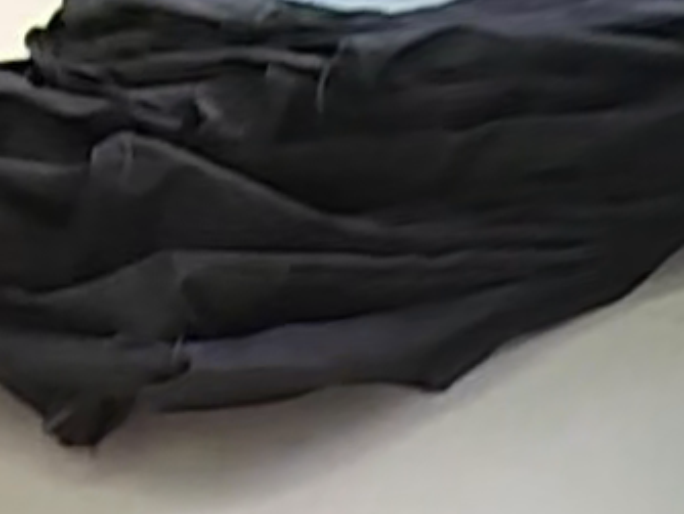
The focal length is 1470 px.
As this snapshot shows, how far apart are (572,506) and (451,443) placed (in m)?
0.029

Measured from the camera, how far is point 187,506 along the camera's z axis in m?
0.307

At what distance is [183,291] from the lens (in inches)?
11.57

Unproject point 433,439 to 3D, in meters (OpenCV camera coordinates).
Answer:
(0.020, 0.039, 0.315)

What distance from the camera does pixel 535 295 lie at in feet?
1.106

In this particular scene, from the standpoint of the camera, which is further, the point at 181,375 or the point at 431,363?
the point at 431,363

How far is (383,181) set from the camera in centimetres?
32.2

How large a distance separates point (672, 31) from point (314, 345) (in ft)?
0.379

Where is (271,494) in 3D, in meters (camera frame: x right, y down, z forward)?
(-0.015, 0.050, 0.307)

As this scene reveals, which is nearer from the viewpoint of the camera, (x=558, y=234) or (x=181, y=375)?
(x=181, y=375)

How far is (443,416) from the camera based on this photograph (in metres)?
0.322

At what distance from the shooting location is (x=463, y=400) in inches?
12.91

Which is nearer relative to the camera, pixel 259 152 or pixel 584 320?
pixel 259 152

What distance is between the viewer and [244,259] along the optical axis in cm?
29.8

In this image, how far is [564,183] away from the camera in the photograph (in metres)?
0.336

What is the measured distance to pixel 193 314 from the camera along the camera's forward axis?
295 millimetres

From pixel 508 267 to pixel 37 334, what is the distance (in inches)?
4.15

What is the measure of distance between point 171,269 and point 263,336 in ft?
0.077

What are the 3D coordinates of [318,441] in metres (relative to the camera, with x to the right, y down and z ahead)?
(-0.005, 0.041, 0.321)

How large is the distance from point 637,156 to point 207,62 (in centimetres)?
10.0

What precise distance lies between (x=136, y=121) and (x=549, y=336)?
110 mm
